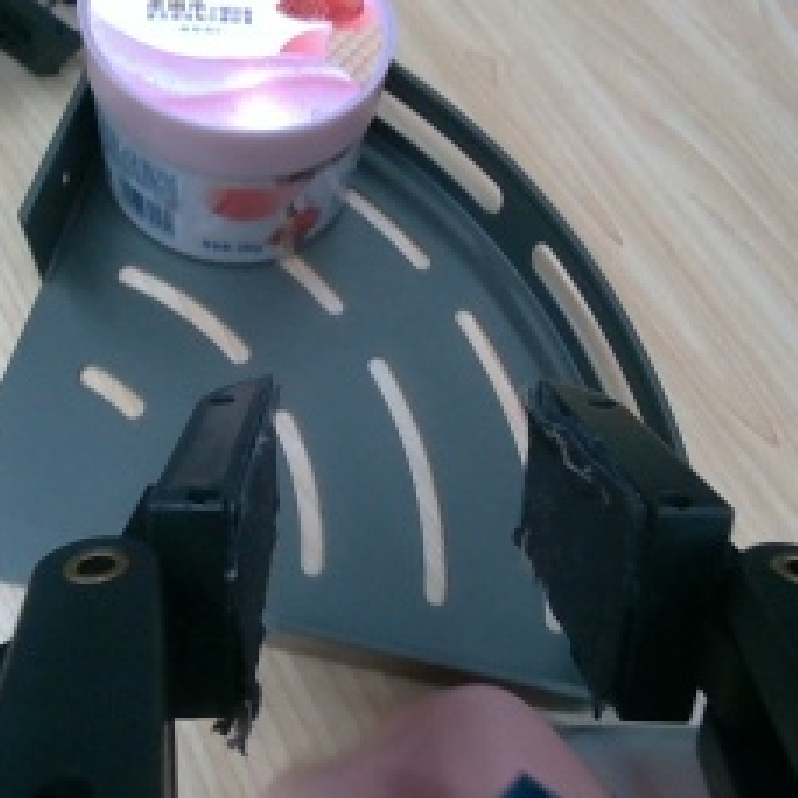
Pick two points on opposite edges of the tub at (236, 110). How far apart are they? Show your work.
Actual size ≈ 8.3 cm
Opposite edges: (99, 127), (365, 127)
Size in the image = 365 - 99 = 266 px
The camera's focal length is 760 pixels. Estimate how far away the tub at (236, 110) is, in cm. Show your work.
Distance = focal length × actual size / size in the image = 760 × 8.3 / 266 = 23.7 cm
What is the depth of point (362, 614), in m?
0.238
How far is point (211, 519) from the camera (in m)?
0.075
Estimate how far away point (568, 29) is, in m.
0.357
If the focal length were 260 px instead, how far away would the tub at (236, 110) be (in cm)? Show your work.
Distance = focal length × actual size / size in the image = 260 × 8.3 / 266 = 8.1 cm
